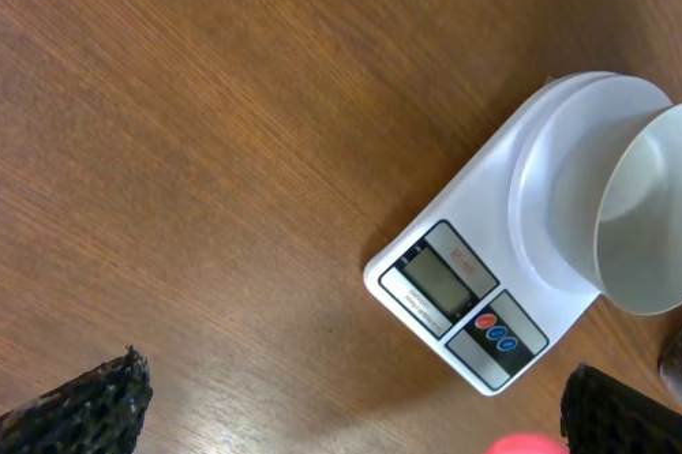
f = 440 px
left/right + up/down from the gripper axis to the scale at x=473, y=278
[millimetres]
right by 71 / down by 81

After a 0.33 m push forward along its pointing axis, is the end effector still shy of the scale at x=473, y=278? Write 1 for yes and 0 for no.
0

